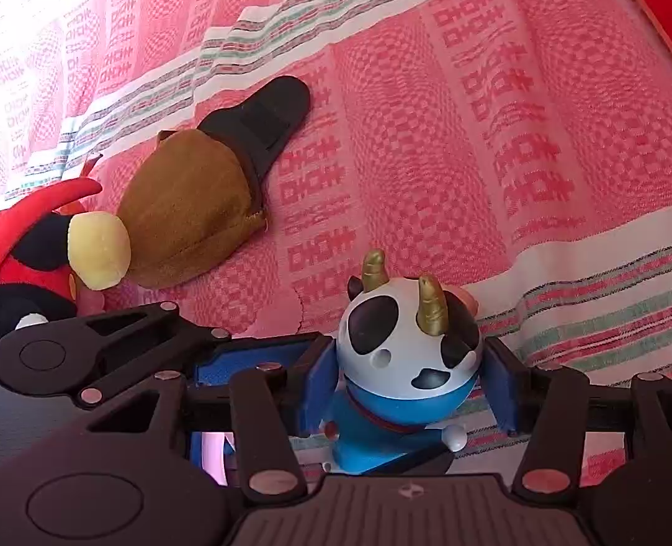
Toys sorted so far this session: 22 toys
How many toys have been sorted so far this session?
So far, 22 toys have been sorted this session.
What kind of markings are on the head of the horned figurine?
Its white head has black patches like a cow's.
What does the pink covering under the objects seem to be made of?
Woven fabric
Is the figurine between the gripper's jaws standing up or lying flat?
Standing upright
Say the depth of the cow @ (408,349).
~11.9cm
